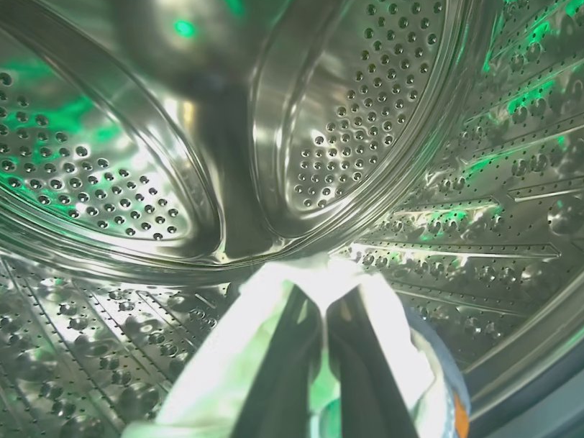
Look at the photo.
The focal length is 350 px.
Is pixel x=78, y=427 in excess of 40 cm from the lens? No.
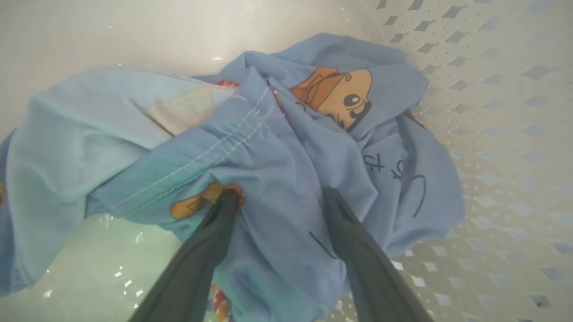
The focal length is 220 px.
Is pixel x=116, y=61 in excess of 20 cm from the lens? No.
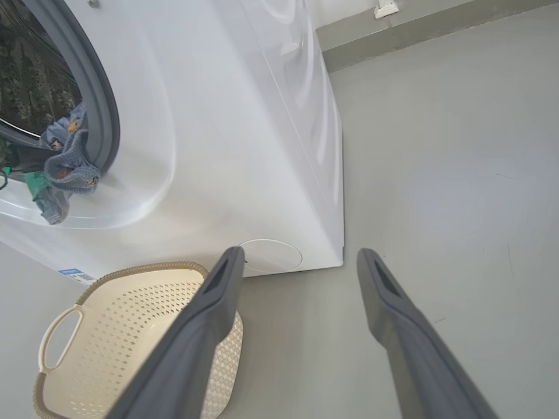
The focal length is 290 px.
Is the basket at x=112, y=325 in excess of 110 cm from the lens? No.
